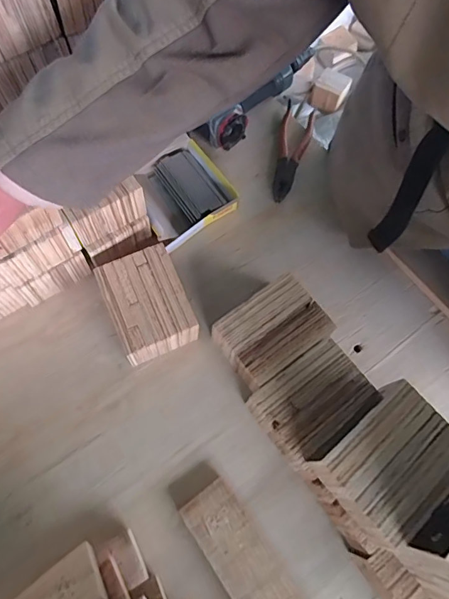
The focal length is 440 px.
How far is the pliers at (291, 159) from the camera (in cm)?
69.9
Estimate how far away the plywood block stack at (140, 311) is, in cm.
56.5
